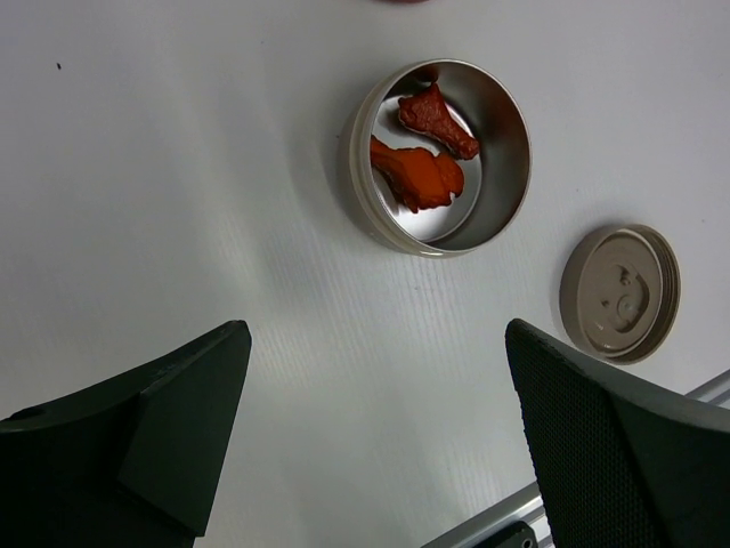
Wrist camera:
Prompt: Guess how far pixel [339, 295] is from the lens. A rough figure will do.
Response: Roughly 0.29 metres.

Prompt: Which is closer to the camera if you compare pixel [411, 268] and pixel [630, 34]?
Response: Pixel [411, 268] is in front.

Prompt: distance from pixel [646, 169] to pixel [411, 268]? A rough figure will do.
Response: I'd say 0.24 metres.

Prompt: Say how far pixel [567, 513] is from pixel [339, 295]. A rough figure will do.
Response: Around 0.21 metres.

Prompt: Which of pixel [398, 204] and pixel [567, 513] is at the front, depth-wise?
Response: Pixel [567, 513] is closest.

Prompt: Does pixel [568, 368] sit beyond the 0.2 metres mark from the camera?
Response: no

